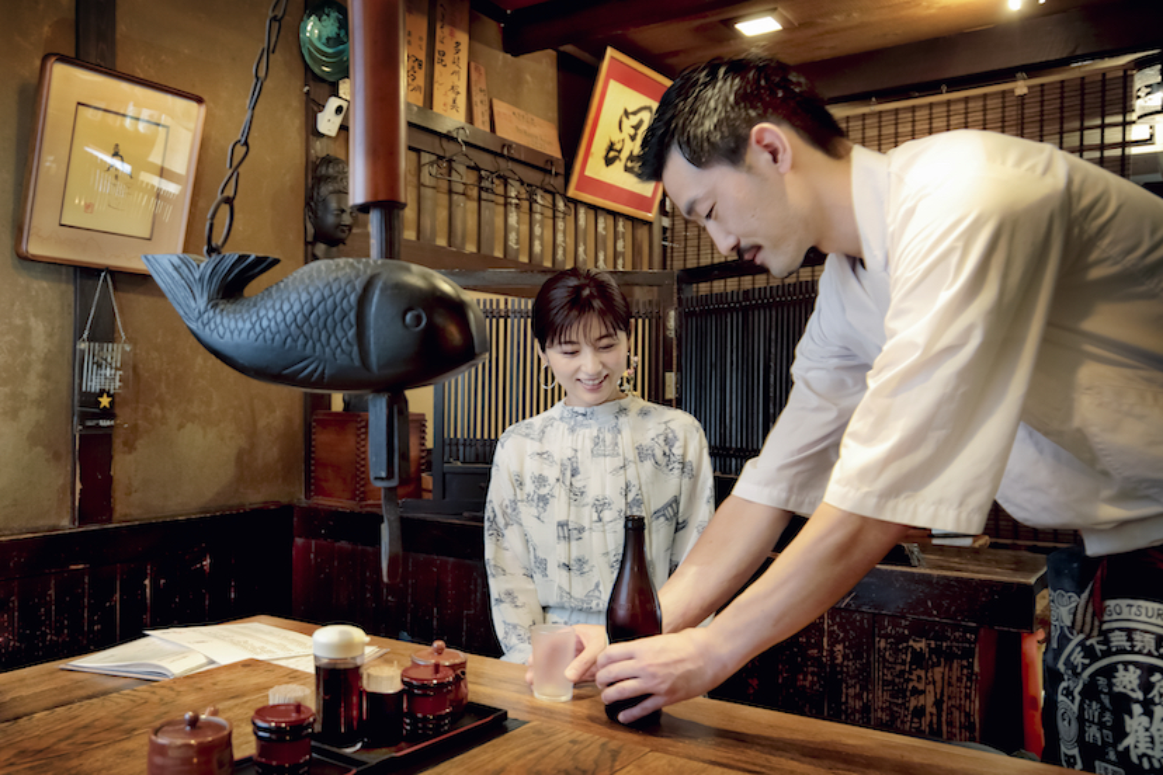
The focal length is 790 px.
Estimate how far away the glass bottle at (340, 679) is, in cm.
109.1
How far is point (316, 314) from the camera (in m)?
0.658
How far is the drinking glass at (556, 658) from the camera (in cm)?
129.7
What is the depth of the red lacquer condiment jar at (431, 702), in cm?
110.9
